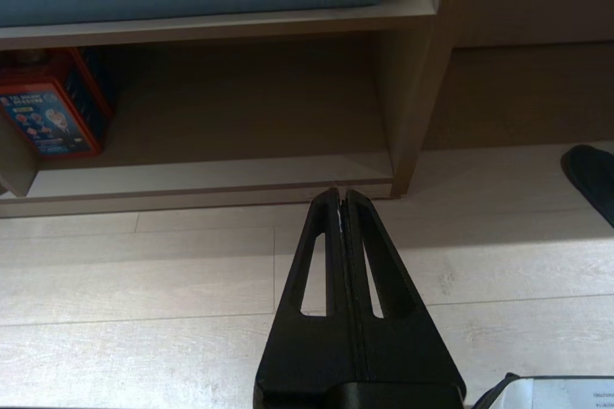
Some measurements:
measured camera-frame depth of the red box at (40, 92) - 28.1 inches.
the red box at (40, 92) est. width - 6.4 inches.
